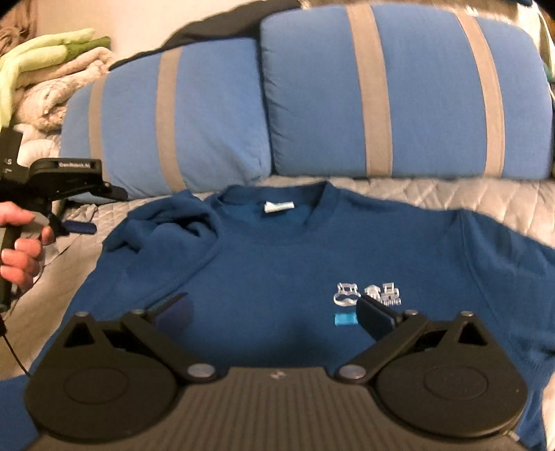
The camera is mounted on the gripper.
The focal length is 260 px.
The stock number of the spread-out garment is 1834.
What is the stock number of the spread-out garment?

The stock number of the garment is 1834.

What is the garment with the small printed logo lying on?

A pale quilted cover

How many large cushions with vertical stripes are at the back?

There are two large striped cushions.

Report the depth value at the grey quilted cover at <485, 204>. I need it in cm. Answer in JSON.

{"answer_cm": 28}

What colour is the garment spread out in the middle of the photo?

Blue

